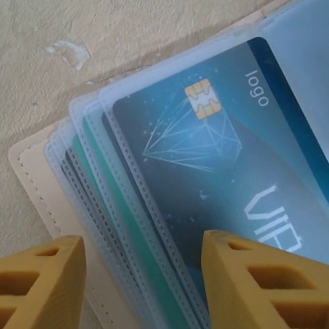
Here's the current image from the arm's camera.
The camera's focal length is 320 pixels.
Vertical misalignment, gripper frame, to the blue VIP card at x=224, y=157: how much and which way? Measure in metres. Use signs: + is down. -0.021
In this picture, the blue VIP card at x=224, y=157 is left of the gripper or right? right
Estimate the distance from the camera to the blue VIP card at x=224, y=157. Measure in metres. 0.099
